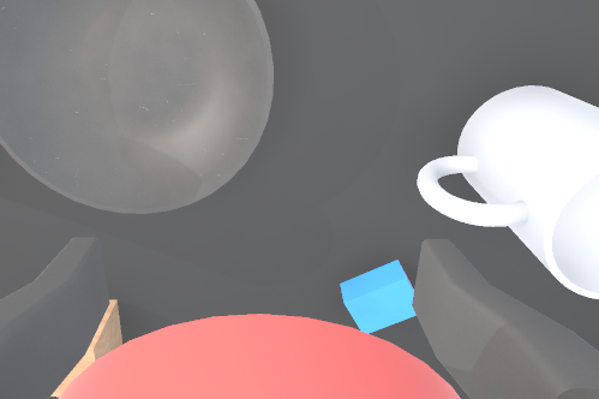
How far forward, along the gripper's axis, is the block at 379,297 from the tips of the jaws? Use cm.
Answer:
Around 12.8 cm to go.
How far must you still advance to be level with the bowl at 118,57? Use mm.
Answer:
About 147 mm, forward only.
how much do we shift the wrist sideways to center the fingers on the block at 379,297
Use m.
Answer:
Roughly 0.077 m to the right.
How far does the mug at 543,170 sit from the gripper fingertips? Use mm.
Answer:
The mug at 543,170 is 139 mm away.
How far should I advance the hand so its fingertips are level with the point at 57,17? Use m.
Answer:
0.144 m along the approach axis.
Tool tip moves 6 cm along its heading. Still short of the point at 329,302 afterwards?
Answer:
yes
